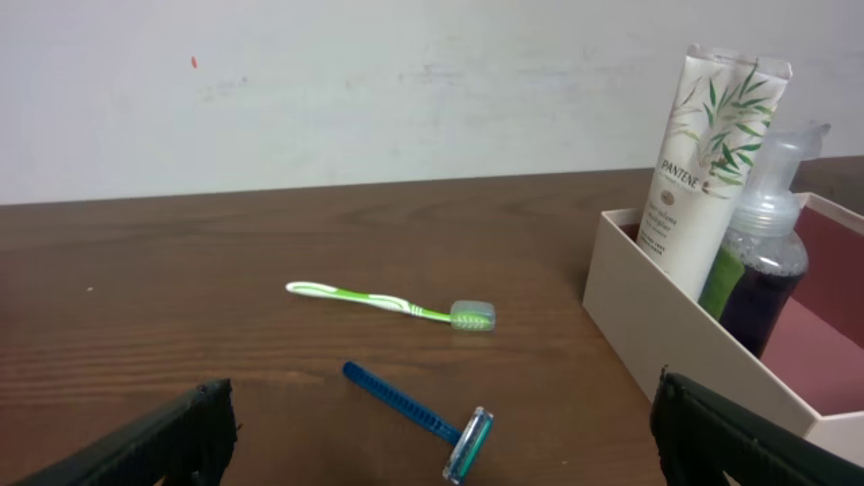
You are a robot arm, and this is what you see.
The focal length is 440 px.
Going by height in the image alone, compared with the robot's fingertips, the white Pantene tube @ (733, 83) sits higher.
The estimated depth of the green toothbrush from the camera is 35.5 cm.
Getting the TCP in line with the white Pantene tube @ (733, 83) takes 16.1 cm right and 4.7 cm up.
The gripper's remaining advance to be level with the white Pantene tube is 17.8 cm.
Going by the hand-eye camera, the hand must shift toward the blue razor down.
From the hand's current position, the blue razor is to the right.
